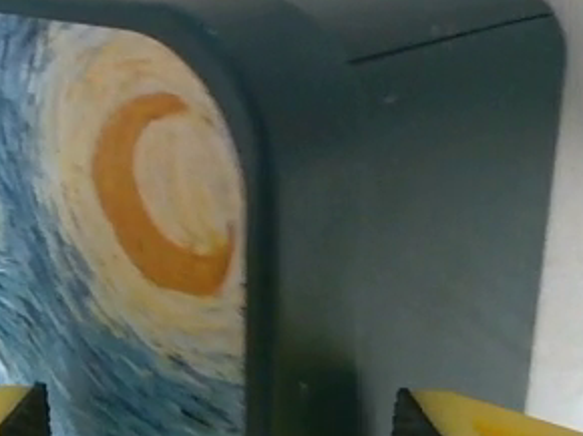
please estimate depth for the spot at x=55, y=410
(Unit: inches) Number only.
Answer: 3.7
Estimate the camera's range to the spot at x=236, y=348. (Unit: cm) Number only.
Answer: 7.3
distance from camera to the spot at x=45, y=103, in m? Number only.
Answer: 0.080
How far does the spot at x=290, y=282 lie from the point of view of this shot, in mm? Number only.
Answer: 70
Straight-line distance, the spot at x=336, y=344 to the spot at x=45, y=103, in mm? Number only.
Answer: 38
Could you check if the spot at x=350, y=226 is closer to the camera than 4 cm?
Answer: No
